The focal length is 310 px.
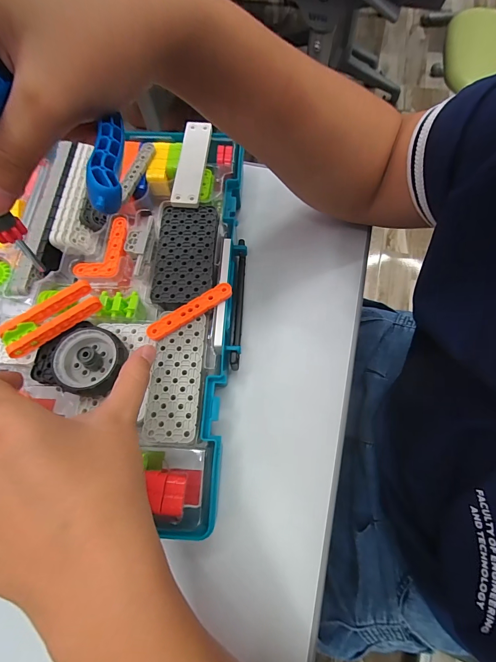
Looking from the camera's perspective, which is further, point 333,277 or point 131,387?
point 333,277

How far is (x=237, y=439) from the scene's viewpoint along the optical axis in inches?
10.12

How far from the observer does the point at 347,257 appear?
31.5cm

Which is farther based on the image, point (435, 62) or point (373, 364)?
point (435, 62)

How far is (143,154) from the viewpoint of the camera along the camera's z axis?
31.1 cm

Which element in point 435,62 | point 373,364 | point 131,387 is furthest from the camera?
point 435,62

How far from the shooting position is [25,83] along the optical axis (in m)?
0.127

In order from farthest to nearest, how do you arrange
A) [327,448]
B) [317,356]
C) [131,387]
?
1. [317,356]
2. [327,448]
3. [131,387]

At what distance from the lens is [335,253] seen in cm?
31.8

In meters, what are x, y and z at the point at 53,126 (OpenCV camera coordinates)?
(-0.083, -0.087, 0.139)

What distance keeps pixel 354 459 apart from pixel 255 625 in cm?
22.0

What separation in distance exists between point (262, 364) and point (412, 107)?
143.6 centimetres

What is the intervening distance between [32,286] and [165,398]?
154 millimetres

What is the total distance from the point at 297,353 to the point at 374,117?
0.634 feet

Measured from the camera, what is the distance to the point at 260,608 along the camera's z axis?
0.215 meters

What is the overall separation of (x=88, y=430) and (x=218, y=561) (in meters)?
0.148

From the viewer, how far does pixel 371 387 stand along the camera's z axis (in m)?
0.398

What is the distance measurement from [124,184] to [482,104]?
0.927 ft

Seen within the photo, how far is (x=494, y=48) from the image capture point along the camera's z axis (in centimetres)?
80.8

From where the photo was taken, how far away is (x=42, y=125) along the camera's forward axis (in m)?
0.136

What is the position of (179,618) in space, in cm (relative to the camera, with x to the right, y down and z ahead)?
(-3.0, 12.9, 13.7)

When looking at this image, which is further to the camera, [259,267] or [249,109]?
[259,267]

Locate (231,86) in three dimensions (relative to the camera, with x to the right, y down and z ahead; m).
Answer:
(-0.009, -0.139, 0.182)
